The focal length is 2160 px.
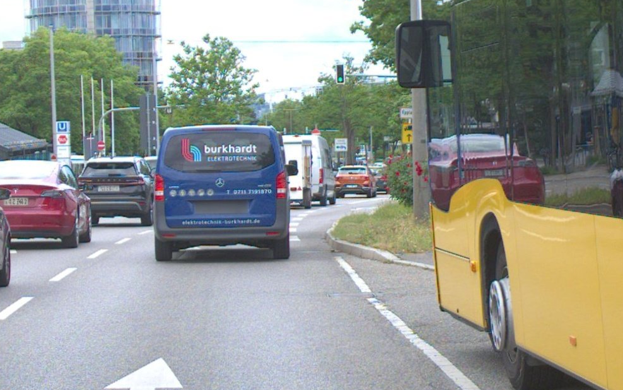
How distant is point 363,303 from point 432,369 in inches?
257

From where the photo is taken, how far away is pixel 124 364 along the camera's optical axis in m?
15.3

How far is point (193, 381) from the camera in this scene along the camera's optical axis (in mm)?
14250

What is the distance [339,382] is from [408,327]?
423 centimetres

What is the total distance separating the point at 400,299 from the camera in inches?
865

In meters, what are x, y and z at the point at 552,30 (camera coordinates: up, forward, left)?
(1.05, 13.91, -1.54)

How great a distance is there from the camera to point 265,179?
1143 inches

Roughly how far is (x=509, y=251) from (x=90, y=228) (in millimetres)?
21537

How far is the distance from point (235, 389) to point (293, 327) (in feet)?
15.2

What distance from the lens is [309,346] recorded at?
55.2 feet

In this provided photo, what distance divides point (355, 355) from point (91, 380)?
7.72ft

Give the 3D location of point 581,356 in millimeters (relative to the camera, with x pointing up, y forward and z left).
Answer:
(-827, 11207, -1394)

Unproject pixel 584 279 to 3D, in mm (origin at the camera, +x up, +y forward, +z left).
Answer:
(-426, 10996, -1380)

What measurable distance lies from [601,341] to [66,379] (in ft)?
15.6

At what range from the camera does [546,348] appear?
12.3 meters

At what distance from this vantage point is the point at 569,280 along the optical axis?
1135 cm

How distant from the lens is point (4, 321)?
18.9 m

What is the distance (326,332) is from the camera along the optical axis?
18.1 metres
